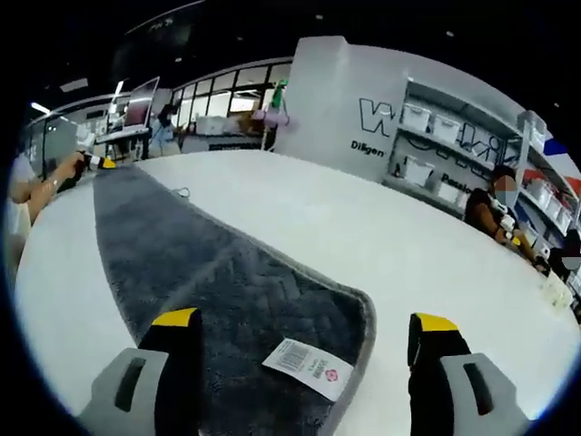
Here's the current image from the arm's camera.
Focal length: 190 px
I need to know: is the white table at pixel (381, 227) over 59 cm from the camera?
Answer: No.
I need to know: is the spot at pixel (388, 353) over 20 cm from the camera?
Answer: No.
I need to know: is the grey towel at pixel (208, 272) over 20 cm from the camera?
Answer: No.
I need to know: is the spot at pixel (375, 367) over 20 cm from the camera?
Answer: No.
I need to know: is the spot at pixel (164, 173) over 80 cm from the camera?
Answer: No.
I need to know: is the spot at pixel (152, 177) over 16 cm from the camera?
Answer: Yes.
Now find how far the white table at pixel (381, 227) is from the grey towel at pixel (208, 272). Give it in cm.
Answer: About 32.2 cm.
